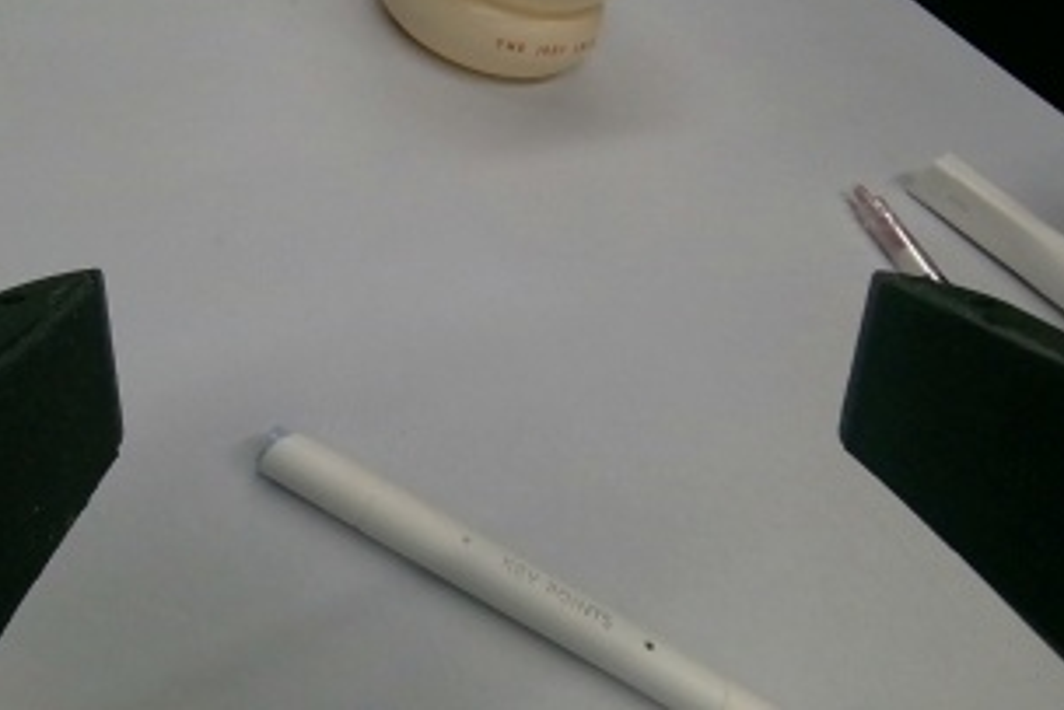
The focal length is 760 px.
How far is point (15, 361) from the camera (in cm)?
6.9
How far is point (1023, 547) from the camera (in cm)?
7.3
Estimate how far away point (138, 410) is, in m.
0.181
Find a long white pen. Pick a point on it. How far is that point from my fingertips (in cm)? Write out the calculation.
Where the fingertips would meet: pixel (499, 334), depth ~ 11.2 cm
Long white pen: pixel (344, 491), depth ~ 17.5 cm
Forward = object depth - fingertip depth = 17.5 - 11.2 = 6.3 cm
Right of the fingertips ~ -3.0 cm
Down from the fingertips ~ 4.0 cm
Straight-line distance = sqrt(forward**2 + right**2 + down**2) = sqrt(6.3**2 + (-3.0)**2 + 4.0**2) = 8.0 cm
